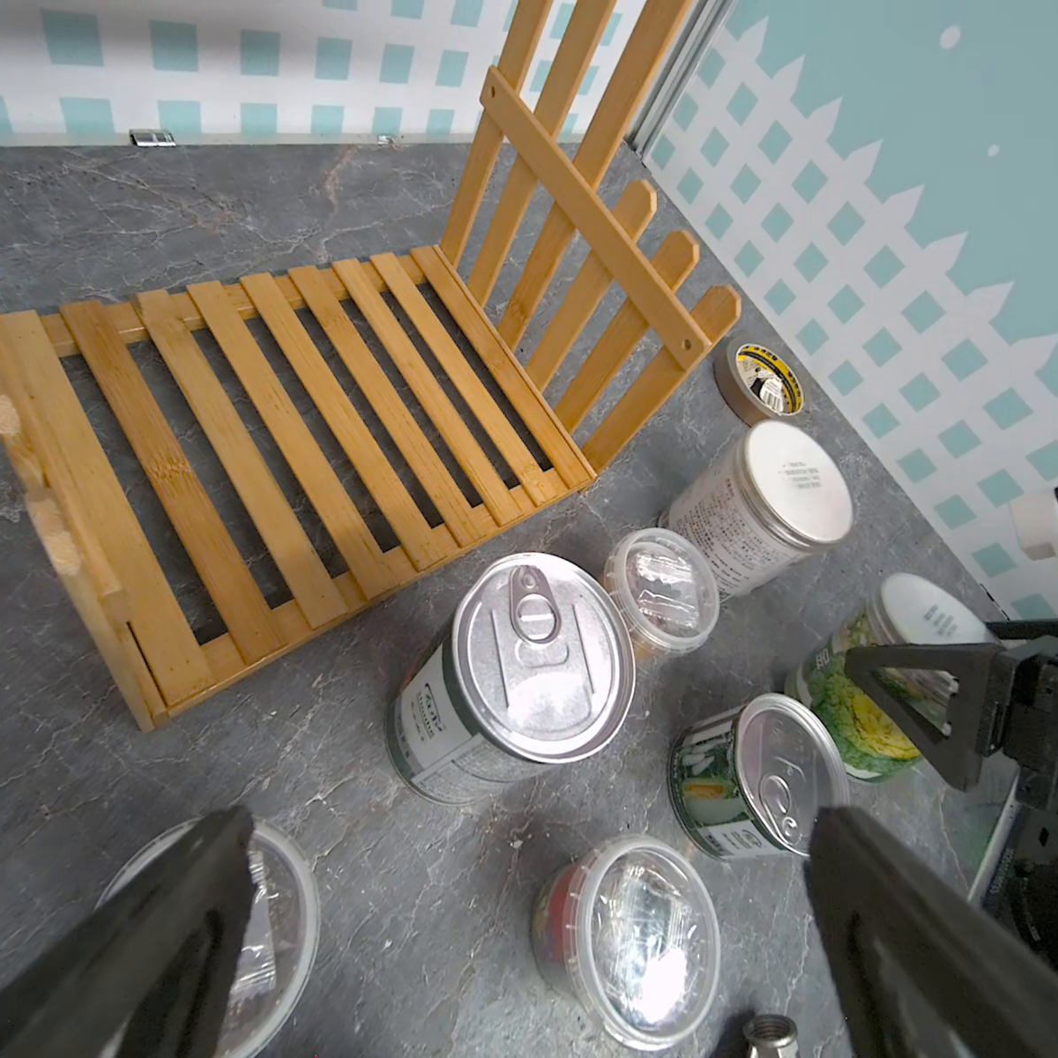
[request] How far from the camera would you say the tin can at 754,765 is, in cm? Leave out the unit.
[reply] 31.3
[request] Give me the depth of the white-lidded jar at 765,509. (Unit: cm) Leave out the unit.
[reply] 35.0
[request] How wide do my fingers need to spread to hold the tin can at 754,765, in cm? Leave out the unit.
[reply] 9.4
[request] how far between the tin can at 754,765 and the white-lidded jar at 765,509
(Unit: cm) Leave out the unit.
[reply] 13.4
